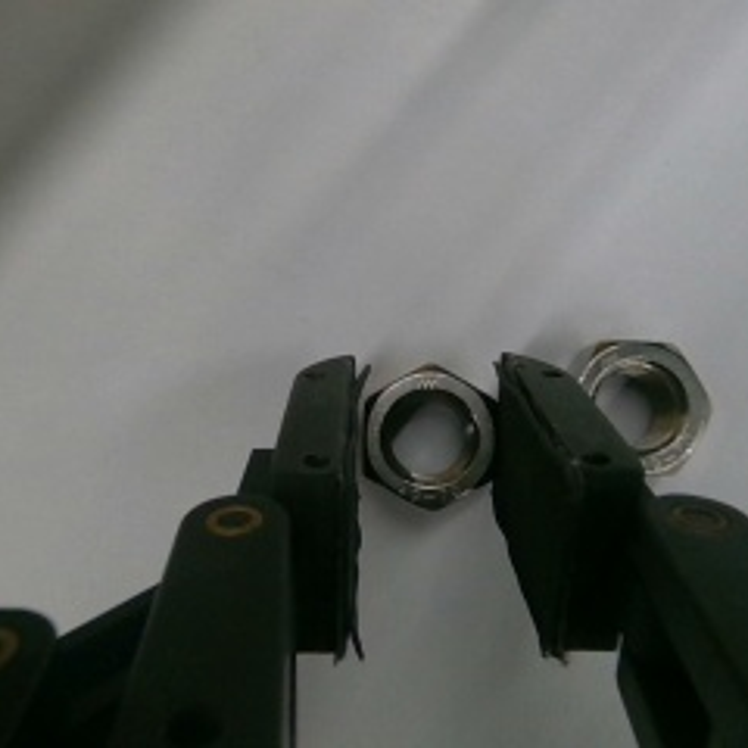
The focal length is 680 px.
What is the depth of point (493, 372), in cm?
11.6
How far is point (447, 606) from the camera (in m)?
0.113
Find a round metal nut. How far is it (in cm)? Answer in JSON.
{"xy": [646, 363], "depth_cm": 10.8}
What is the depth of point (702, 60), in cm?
12.1
